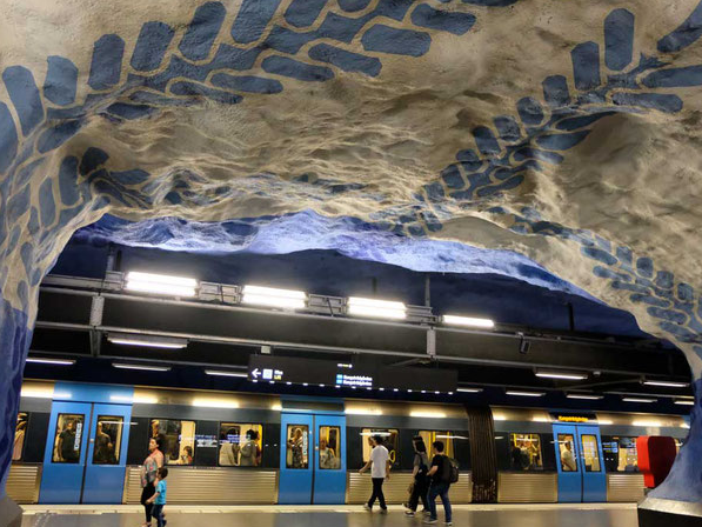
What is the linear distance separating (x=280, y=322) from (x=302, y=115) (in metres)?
5.69

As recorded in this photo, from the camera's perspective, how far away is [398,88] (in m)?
4.22

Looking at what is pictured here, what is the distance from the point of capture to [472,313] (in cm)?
1234

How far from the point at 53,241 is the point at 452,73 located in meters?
3.68

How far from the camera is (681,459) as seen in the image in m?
7.49

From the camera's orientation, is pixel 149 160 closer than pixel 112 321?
Yes

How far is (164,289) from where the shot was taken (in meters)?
9.24

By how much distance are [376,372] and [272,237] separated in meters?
4.18

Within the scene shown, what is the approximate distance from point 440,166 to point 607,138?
1.45m

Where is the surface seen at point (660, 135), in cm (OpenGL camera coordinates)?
(252, 104, -481)

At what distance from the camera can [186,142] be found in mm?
4805

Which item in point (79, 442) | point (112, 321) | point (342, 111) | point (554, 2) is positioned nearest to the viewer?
point (554, 2)

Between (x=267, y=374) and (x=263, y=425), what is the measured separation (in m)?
2.47

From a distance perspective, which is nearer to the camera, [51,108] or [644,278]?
[51,108]

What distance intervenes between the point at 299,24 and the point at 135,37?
3.07 feet

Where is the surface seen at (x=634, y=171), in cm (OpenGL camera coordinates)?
(253, 82, -527)

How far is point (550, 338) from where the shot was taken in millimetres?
11227

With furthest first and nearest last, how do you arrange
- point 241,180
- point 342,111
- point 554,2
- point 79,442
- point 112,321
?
point 79,442, point 112,321, point 241,180, point 342,111, point 554,2

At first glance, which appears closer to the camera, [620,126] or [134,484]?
[620,126]

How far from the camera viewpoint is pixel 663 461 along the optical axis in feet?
38.3

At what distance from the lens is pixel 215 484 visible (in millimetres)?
11650

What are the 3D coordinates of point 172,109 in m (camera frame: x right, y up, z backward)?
(-1.30, 1.11, -4.32)

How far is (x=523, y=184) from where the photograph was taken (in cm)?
584
